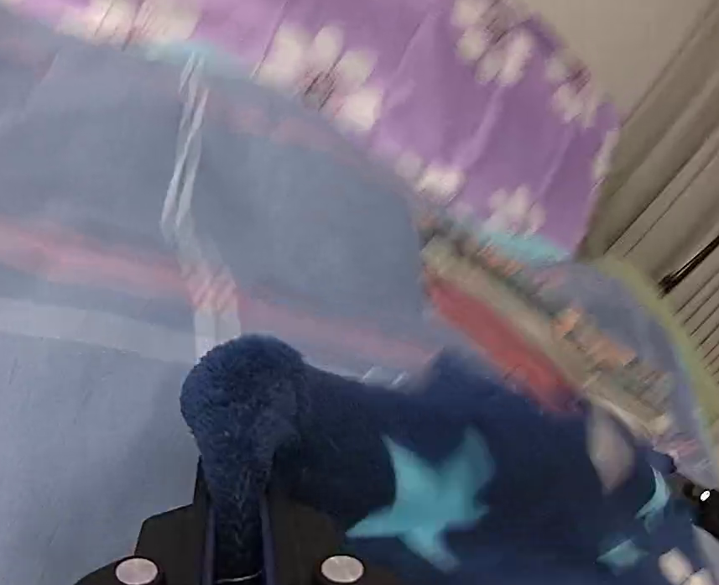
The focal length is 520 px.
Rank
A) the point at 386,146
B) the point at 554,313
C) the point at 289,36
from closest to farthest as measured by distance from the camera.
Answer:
the point at 554,313, the point at 289,36, the point at 386,146

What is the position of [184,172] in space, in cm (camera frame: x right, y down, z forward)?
(-14.5, -10.5, 41.7)

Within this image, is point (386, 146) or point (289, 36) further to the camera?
point (386, 146)

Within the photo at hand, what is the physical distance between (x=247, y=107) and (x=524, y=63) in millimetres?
833

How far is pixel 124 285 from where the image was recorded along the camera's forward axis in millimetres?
223

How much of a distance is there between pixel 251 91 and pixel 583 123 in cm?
101.6

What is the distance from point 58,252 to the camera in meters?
0.213

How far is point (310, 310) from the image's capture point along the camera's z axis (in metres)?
0.321

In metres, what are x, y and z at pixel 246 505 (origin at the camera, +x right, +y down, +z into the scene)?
(-0.021, 0.041, 0.093)

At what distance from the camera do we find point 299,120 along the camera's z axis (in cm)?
59.4

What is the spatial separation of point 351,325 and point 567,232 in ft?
3.803

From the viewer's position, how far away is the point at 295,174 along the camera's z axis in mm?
520

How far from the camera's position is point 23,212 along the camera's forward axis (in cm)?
22.8

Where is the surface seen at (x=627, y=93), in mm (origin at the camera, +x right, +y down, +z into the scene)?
(905, -649, 1446)

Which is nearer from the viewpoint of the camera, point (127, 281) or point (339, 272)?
point (127, 281)

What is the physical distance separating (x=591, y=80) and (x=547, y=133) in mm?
257

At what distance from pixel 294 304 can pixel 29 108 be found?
26.1 centimetres

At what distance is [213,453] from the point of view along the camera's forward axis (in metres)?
0.098

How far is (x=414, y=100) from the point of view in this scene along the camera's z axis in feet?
3.215

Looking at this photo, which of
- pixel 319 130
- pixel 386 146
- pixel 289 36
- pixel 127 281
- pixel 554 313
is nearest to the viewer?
pixel 127 281

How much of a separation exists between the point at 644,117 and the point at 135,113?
166.6 cm

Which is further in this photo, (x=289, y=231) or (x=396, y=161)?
(x=396, y=161)

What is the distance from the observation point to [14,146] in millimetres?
283
